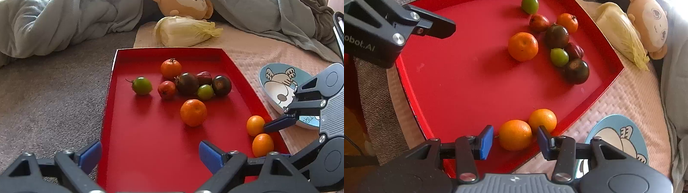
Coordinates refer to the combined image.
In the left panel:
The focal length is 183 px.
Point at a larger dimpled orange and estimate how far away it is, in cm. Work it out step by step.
Pixel: (193, 112)
Edge pixels: (179, 113), (207, 113)
Size in the image = 207 - 179 = 28 px
True size ≈ 3.9 cm
Depth = focal length × true size / size in the image = 183 × 3.9 / 28 = 25.5 cm
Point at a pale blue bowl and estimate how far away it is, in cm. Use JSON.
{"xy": [270, 80], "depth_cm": 33.5}
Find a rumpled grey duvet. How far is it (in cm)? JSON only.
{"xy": [62, 19], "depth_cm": 42.4}
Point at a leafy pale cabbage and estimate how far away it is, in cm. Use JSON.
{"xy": [184, 30], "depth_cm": 42.2}
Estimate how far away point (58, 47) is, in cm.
47.7
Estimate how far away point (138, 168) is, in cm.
21.4
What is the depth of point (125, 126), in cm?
26.5
